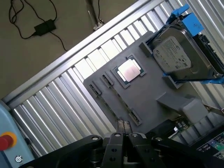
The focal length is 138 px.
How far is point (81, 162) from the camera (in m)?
0.094
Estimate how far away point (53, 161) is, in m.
0.075
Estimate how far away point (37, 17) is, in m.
1.203
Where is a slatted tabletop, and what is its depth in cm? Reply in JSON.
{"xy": [52, 105], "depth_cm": 34.4}
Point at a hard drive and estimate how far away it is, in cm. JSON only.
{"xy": [174, 56], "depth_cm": 23.5}
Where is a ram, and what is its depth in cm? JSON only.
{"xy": [120, 99], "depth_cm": 32.9}
